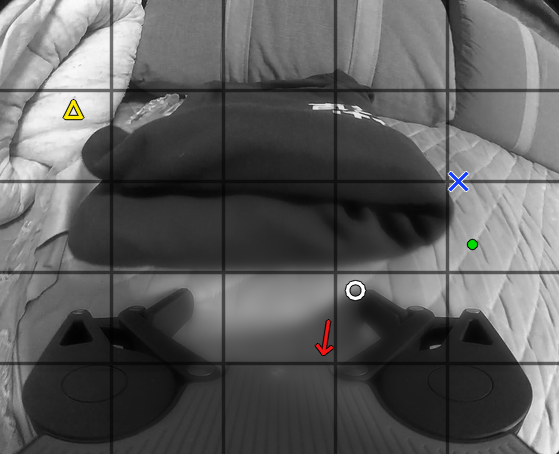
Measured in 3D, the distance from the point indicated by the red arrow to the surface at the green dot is 16 cm.
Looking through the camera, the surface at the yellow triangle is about 21 cm away.
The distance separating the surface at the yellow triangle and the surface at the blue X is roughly 47 cm.
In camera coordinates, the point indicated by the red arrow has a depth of 12 cm.
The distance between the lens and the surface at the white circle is 15 cm.
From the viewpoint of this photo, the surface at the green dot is 17 cm away.
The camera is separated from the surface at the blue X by 23 cm.
